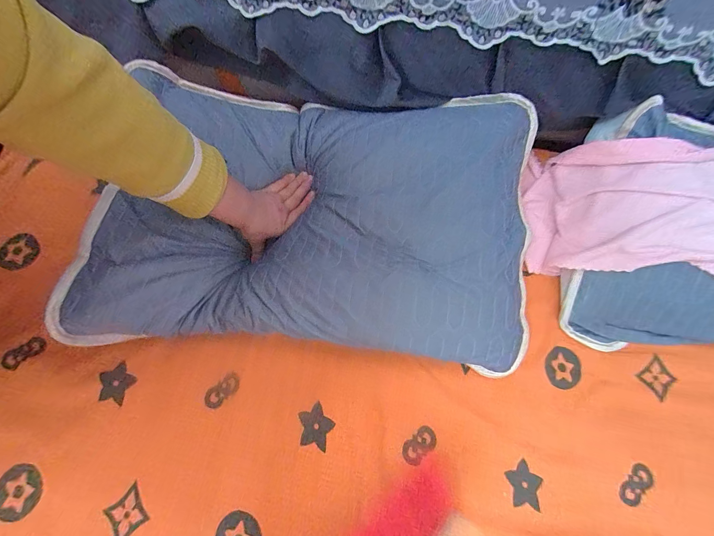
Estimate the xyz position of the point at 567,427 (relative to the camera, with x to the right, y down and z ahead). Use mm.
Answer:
(301, 228, 456)

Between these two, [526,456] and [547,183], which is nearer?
[526,456]

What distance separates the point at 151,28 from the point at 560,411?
0.835 metres

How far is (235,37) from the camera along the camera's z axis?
18.62 inches

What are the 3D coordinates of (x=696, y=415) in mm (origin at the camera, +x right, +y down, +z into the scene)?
(500, 218, 469)

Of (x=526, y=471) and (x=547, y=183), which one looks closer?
(x=526, y=471)

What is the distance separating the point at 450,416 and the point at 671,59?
577 millimetres

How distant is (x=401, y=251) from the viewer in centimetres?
43.7

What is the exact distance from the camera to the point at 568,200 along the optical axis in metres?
0.520

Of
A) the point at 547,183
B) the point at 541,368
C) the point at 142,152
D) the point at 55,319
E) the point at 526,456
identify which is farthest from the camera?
the point at 547,183

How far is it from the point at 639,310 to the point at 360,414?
444 mm

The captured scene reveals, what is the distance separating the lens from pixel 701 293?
1.510ft

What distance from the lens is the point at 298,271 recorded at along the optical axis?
450 mm

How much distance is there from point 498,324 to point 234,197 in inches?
15.71

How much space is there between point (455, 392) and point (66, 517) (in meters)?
0.531

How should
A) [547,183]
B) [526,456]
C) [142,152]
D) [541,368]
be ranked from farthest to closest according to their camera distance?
[547,183]
[541,368]
[526,456]
[142,152]

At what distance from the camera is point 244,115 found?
52.6cm

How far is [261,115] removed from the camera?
0.538 metres

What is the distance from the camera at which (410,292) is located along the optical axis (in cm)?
41.9

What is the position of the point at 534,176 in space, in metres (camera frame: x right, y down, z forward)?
(0.321, -0.165, 0.574)

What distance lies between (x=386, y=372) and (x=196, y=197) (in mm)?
343

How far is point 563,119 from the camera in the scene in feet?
1.664

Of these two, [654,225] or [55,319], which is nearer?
[55,319]
